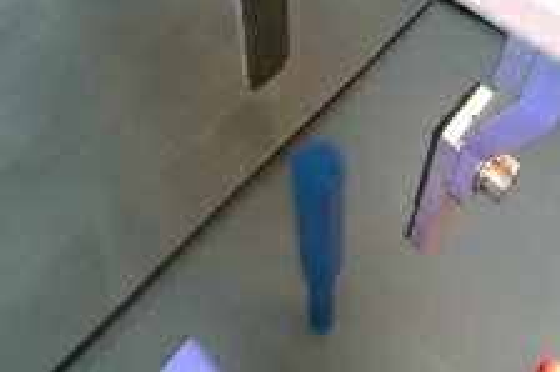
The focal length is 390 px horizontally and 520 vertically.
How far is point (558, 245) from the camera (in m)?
0.257
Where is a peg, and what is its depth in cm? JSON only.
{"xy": [321, 233], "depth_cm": 17.0}
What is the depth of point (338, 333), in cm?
23.2
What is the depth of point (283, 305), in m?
0.242
